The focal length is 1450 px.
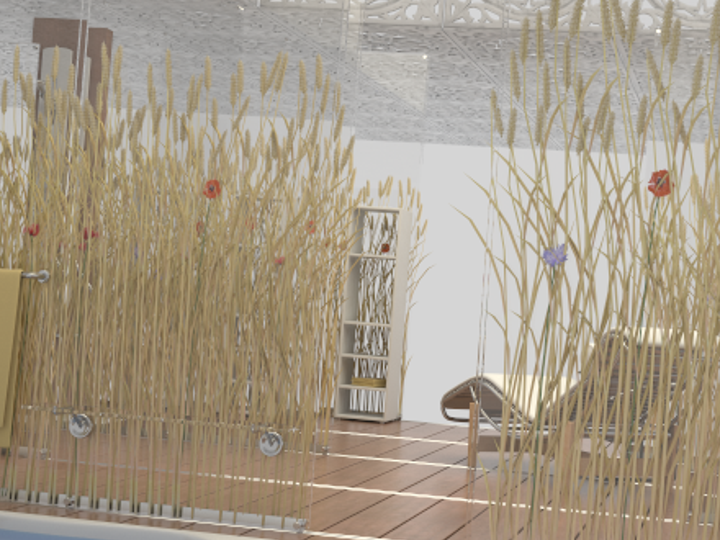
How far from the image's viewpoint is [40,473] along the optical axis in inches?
215

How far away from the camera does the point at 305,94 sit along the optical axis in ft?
17.3

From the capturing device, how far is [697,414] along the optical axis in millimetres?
3652

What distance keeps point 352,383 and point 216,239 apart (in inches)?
193

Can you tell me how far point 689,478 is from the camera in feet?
12.0

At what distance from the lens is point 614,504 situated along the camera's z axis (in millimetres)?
3697

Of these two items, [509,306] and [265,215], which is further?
[265,215]

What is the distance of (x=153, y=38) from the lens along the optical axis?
542 cm

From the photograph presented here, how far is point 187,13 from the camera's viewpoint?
17.7 ft

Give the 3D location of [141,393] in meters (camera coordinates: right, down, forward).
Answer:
(-0.79, 0.45, 5.38)

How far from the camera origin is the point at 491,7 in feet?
33.6

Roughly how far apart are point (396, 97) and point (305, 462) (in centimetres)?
549

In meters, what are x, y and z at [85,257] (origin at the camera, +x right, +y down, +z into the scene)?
(-1.01, -0.05, 5.45)

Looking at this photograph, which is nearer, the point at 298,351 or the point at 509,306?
the point at 509,306

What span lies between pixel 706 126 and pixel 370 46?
777 centimetres

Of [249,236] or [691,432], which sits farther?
[249,236]

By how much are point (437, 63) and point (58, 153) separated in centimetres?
664

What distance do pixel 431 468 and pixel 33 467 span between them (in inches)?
100

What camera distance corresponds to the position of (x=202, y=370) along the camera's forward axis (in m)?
5.32

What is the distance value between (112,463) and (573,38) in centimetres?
255

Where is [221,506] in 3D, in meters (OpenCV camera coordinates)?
(-0.49, 0.85, 5.28)
